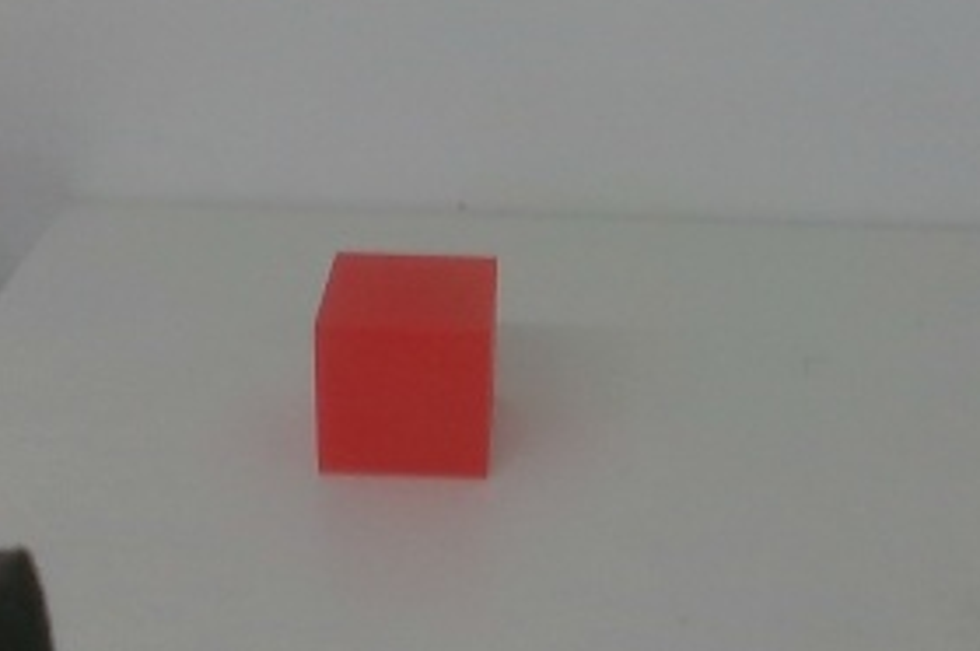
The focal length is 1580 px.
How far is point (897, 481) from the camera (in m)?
0.474
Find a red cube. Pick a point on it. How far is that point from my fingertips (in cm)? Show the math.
Where the fingertips would meet: at (567, 629), depth ≈ 11.9 cm
Red cube: at (404, 327), depth ≈ 44.1 cm
Forward = object depth - fingertip depth = 44.1 - 11.9 = 32.2 cm
Right of the fingertips ≈ -3.5 cm
Down from the fingertips ≈ -0.7 cm
Distance = sqrt(forward^2 + right^2 + down^2) = sqrt(32.2^2 + (-3.5)^2 + (-0.7)^2) = 32.4 cm
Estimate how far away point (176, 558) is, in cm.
43.8
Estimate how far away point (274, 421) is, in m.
0.505
